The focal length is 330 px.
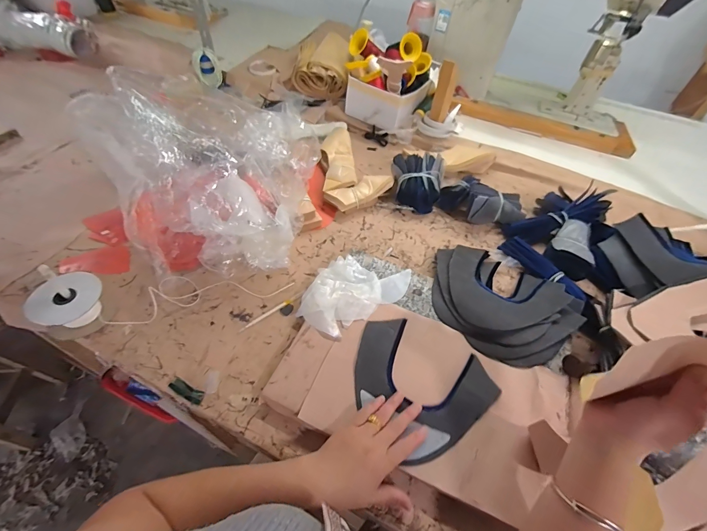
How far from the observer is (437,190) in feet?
2.257

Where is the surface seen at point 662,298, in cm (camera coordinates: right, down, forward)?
(49.3, 5.2, 52.6)

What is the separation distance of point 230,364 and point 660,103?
8.021 feet

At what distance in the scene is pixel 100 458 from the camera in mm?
1029

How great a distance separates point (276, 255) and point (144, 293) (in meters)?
0.223

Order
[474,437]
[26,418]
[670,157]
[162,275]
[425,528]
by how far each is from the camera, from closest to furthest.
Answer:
[425,528], [474,437], [162,275], [670,157], [26,418]

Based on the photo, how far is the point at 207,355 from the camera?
49.9 centimetres

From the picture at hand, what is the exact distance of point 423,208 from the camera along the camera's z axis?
2.276 ft

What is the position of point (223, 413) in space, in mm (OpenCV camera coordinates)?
(-179, 203, 452)

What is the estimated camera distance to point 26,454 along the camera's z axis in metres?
1.006

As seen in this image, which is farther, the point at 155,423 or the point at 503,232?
the point at 155,423

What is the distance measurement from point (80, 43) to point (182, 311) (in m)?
1.000

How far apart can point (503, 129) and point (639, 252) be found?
472 millimetres

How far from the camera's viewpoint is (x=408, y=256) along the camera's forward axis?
0.640m

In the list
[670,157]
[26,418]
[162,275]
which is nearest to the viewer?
[162,275]

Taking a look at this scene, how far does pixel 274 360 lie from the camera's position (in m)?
0.502

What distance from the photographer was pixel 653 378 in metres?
0.319

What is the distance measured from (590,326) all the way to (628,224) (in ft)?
0.748

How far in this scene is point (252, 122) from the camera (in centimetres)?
48.2

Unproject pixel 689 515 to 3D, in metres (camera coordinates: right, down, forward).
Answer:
(0.387, 0.288, 0.379)

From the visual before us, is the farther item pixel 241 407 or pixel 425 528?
pixel 241 407

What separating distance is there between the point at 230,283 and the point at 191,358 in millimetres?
139

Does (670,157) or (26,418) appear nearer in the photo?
(670,157)
